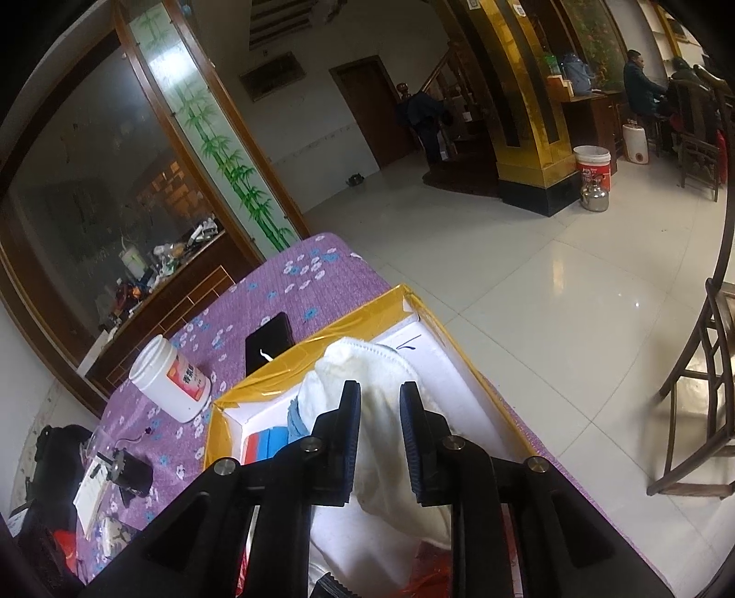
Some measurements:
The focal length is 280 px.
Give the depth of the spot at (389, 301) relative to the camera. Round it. 24 cm.
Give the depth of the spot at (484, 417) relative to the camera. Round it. 16 cm.
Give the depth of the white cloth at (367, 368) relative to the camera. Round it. 15 cm.
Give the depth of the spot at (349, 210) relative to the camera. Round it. 325 cm.
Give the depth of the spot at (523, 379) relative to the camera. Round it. 92 cm.
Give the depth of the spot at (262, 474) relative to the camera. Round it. 7 cm.
